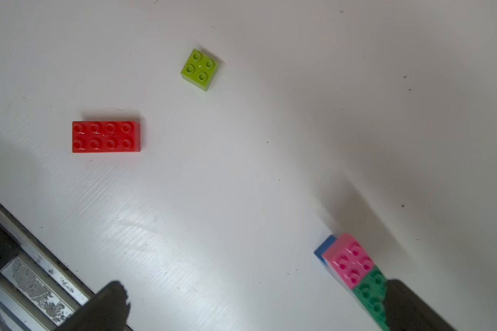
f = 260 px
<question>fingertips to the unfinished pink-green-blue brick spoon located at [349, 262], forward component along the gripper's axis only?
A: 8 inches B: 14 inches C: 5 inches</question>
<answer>C</answer>
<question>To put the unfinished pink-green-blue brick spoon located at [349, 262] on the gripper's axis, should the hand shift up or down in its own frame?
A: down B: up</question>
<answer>A</answer>
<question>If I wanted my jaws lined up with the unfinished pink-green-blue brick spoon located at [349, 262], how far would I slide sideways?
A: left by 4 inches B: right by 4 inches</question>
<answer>B</answer>
